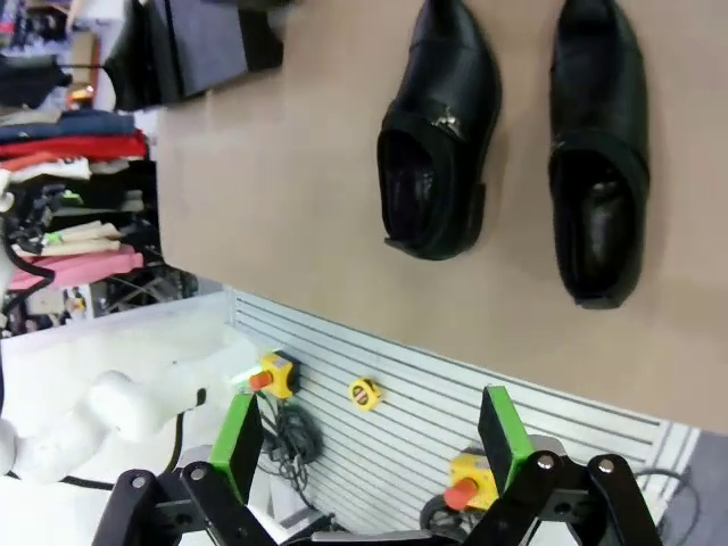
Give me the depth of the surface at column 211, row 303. around 208.2 centimeters
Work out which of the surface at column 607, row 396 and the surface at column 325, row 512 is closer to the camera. the surface at column 607, row 396
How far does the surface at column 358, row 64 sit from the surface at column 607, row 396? around 46.6 centimeters
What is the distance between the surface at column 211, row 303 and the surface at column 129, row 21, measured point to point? around 164.6 centimeters
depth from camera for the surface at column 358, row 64 around 46.5 centimeters
